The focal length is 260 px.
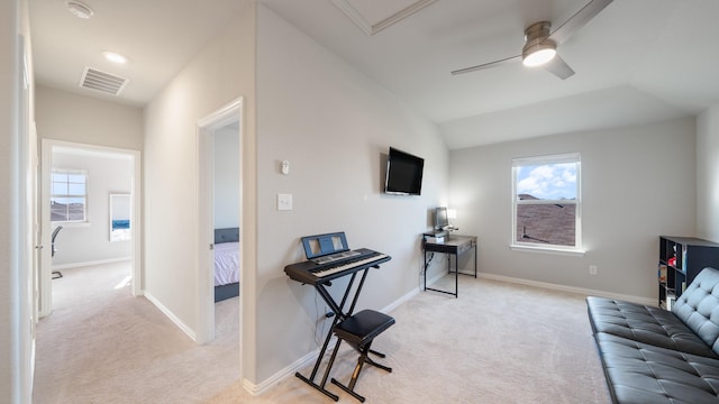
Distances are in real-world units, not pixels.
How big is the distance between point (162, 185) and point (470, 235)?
483cm

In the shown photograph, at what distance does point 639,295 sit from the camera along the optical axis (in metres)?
3.58

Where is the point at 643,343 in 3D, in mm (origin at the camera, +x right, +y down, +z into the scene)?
(1965, 984, 1826)

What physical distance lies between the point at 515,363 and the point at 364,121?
2652mm

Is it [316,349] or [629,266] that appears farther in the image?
[629,266]

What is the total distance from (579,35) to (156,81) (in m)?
4.17

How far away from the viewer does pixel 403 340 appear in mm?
2586

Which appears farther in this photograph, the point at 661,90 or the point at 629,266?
the point at 629,266

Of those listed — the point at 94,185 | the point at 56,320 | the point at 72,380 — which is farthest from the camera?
the point at 94,185

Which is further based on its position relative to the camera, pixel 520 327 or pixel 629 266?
pixel 629 266

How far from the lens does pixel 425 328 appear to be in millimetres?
2838

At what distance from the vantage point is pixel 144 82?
9.84 feet

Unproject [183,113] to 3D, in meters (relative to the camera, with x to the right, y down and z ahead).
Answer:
(-1.82, -0.91, 2.72)

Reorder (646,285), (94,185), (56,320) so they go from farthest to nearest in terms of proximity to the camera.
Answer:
(94,185)
(646,285)
(56,320)

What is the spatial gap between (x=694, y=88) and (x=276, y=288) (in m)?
4.48

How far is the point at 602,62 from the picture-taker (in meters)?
2.55

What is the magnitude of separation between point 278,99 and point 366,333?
1825 mm

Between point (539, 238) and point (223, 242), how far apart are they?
214 inches

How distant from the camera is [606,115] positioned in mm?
3557

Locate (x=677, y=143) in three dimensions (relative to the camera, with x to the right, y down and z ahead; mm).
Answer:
(4089, -757, 3385)

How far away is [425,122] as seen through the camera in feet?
13.7

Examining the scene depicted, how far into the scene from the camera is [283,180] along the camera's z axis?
2.01m

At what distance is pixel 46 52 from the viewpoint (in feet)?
7.93
